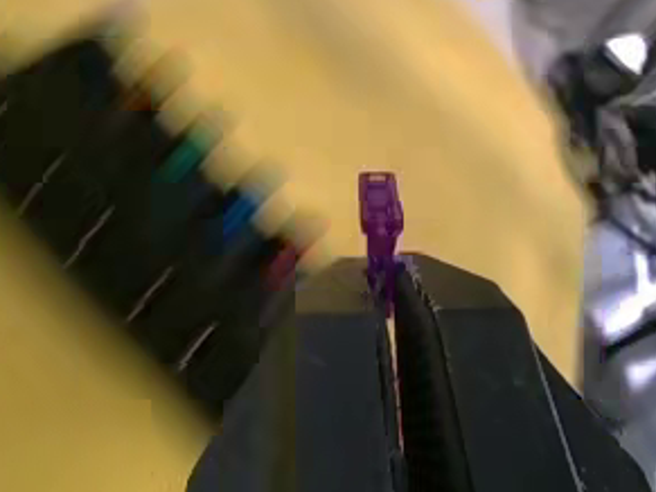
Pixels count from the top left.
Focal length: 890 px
The distance between the lens and the spot at pixel (258,217) is 196 millimeters.
The depth of the purple fuse located at (375,208) is 106 millimeters.
The camera sees the spot at pixel (287,229) at a depth of 201 millimeters.
The spot at pixel (323,310) has a depth from the camera of 79 millimeters.
The range from the camera to the spot at pixel (95,308) is 185 millimeters.
The estimated depth of the spot at pixel (264,262) from the camera is 191 millimeters.
